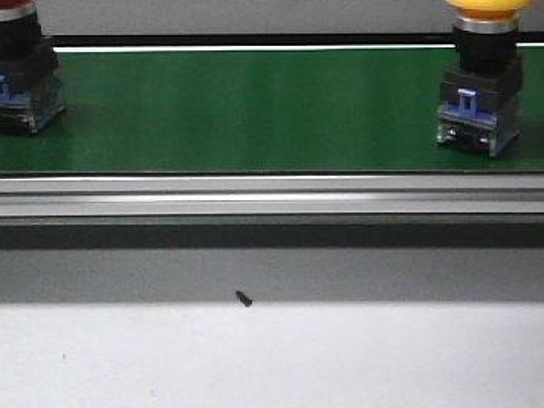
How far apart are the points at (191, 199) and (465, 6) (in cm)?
15.1
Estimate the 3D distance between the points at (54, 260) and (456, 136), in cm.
21.8
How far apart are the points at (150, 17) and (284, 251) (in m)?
0.363
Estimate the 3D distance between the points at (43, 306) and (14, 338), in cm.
2.2
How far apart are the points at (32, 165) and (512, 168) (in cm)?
21.9
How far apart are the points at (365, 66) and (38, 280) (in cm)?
21.4
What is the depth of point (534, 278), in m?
0.373
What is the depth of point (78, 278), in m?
0.380
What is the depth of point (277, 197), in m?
0.347
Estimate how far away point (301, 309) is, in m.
0.355
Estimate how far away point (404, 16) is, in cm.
68.4
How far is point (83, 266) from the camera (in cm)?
38.9
